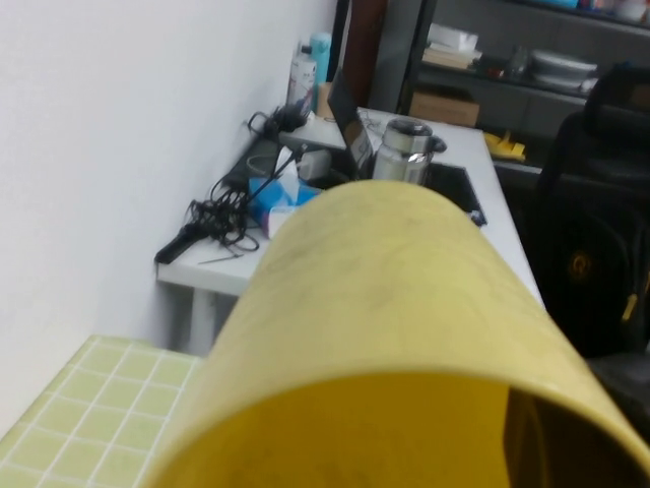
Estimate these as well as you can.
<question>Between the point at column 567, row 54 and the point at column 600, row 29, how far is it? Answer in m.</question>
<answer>0.13 m</answer>
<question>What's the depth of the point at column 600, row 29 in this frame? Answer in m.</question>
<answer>2.09 m</answer>
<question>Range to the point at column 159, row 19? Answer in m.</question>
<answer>0.75 m</answer>
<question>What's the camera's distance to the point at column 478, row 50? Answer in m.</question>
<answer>2.17 m</answer>
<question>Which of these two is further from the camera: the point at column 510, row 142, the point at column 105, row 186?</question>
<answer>the point at column 510, row 142</answer>
